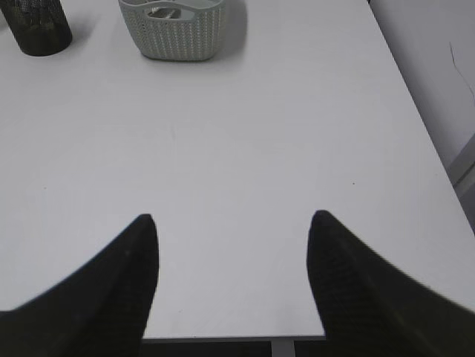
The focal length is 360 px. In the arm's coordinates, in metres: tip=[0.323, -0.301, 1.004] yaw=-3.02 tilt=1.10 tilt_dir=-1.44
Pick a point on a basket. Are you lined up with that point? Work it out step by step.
Basket: at (174, 27)
Spot straight below the gripper: below the image
Error right in the image ≈ -0.072 m
Error up in the image ≈ 0.381 m
Image right, in the arm's axes = (cos(yaw), sin(yaw)) = (cos(-3.02), sin(-3.02)) = (-0.993, -0.121)
Image up, in the arm's axes = (-sin(yaw), cos(yaw)) = (0.121, -0.993)
Move = error right · image right + error up · image up = -0.072 · (-0.993, -0.121) + 0.381 · (0.121, -0.993) = (0.118, -0.370) m
Goal = tip + move = (0.323, -0.301) + (0.118, -0.370) = (0.441, -0.671) m
Length of the move = √(0.118² + (-0.370)²) = 0.388 m
Lined up (within 0.02 m)? 0.388 ≥ 0.02, so no
